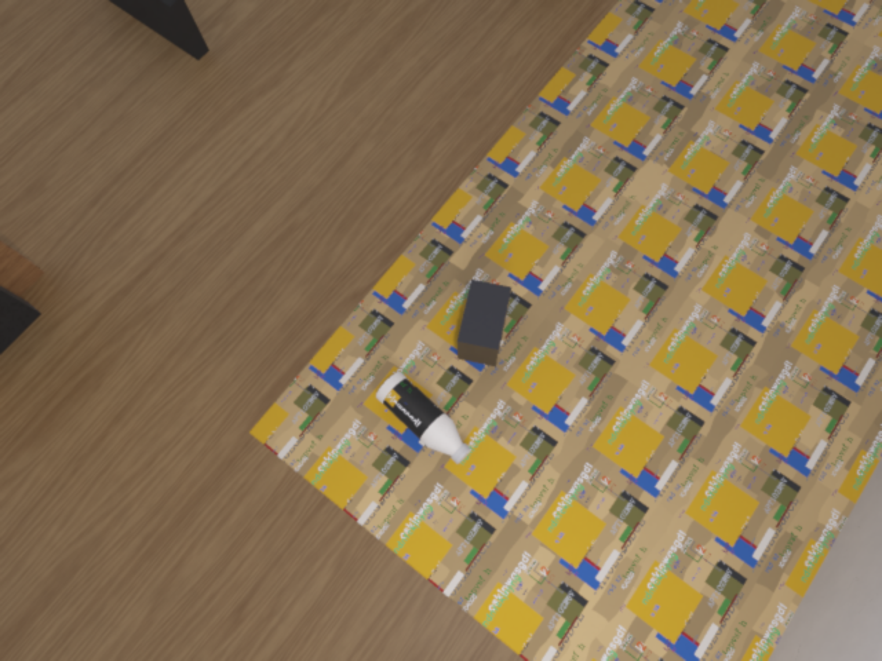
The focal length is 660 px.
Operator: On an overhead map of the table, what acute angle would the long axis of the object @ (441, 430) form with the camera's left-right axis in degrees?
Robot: 44°
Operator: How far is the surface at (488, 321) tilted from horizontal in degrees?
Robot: 0°
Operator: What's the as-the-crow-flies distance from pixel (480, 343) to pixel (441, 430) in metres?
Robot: 0.139 m
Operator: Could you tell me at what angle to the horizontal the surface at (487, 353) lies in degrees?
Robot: 89°
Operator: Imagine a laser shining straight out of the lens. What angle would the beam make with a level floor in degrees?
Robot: 71°
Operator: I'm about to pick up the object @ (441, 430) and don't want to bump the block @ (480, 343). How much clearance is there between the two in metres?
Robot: 0.082 m
